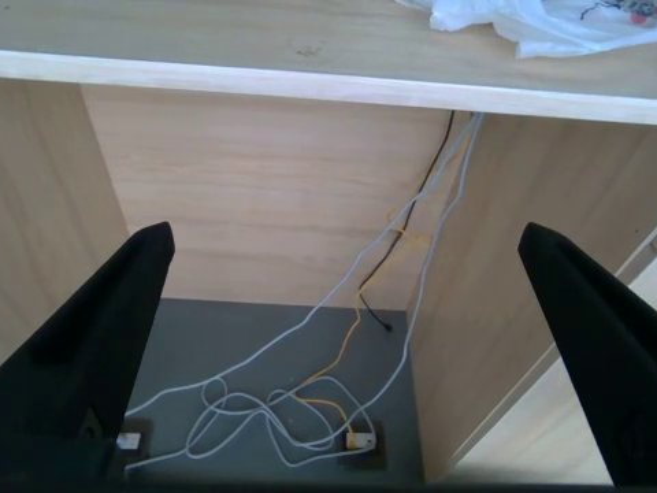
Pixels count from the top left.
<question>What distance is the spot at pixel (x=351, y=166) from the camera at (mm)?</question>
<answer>Estimated at 1028 mm.</answer>
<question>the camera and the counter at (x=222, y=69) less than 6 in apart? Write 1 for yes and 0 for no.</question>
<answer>0</answer>
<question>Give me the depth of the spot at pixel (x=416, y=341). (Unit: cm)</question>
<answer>It's 127.5 cm away.</answer>
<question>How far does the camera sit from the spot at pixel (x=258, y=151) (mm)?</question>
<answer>I'd estimate 1001 mm.</answer>
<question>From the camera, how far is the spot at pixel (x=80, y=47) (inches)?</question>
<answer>Its depth is about 12.2 in.</answer>
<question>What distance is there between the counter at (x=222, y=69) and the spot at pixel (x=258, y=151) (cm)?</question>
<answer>Looks like 69.7 cm.</answer>
